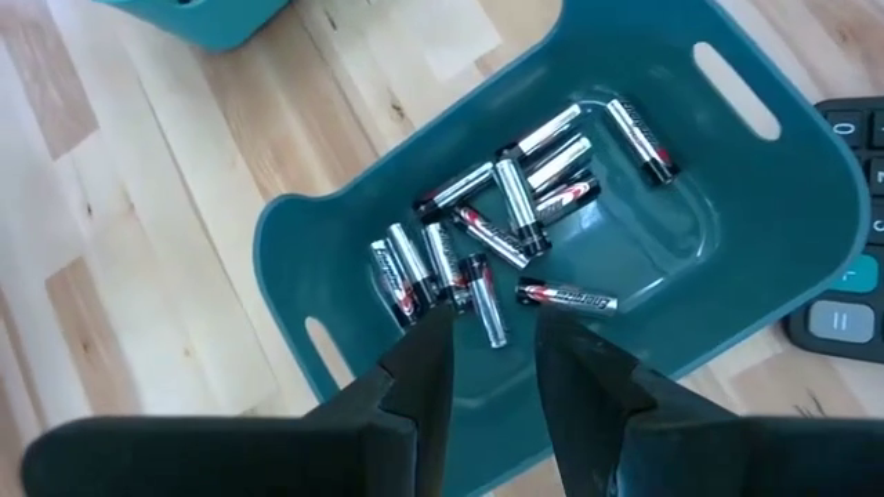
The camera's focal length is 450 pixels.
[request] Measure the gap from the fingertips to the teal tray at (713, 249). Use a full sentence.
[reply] The teal tray at (713, 249) is located 6.3 inches from the end effector's fingertips.
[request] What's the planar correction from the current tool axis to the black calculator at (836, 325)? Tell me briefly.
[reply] It's 6.2 inches right and 1.6 inches down.
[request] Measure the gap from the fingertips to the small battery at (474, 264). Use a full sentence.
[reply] The small battery at (474, 264) is located 5.0 inches from the end effector's fingertips.
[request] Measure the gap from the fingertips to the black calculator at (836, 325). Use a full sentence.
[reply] The black calculator at (836, 325) is located 7.1 inches from the end effector's fingertips.
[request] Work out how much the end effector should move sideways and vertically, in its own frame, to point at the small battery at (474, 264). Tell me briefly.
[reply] You'd move 0.1 inches right and 1.2 inches down.
